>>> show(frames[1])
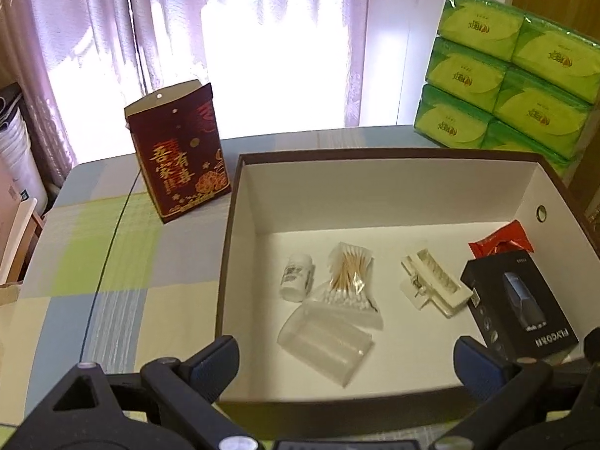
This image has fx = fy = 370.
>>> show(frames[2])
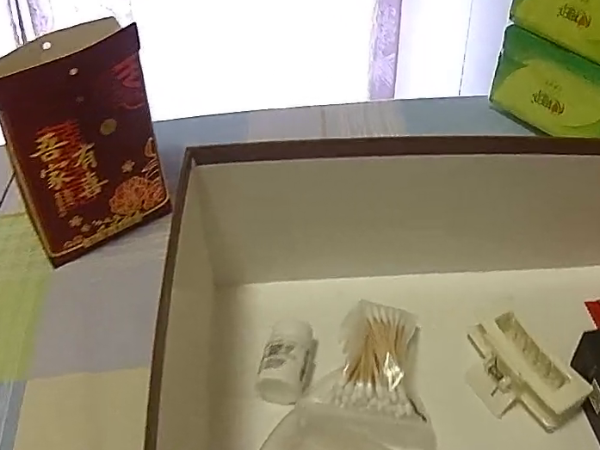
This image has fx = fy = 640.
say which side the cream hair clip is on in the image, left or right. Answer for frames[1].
Right

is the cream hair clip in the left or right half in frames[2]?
Right

